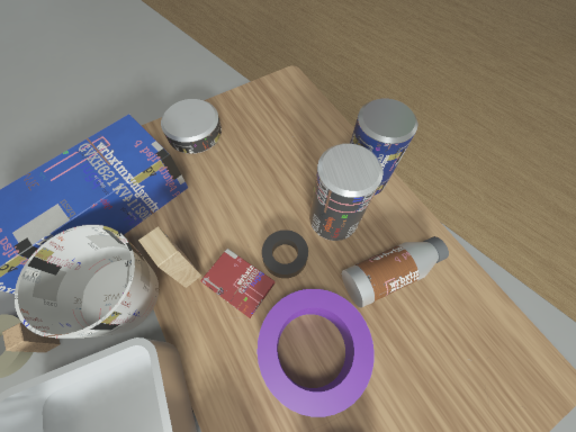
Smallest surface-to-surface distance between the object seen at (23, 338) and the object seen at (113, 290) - 25 mm
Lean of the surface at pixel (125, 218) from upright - 0 degrees
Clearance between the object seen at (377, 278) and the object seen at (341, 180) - 39 mm
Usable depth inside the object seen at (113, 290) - 80 mm
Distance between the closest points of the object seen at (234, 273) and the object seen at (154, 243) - 7 mm
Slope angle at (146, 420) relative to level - 0 degrees
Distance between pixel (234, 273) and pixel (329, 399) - 167 mm
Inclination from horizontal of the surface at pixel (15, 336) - 1 degree
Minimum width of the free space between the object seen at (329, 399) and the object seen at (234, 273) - 20 mm
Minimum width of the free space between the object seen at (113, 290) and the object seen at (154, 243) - 9 mm
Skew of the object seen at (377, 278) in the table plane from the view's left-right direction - 24 degrees
